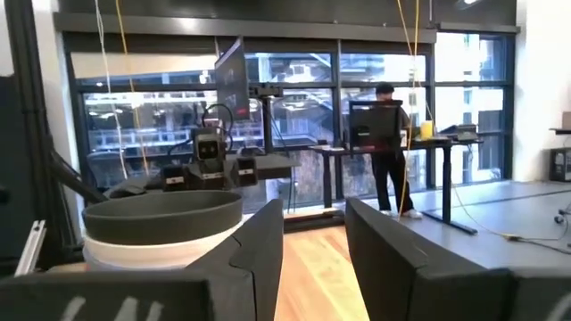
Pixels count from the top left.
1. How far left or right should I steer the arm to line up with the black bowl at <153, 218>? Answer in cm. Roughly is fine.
Left 12 cm
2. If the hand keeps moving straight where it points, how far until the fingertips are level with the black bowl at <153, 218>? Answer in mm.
100 mm
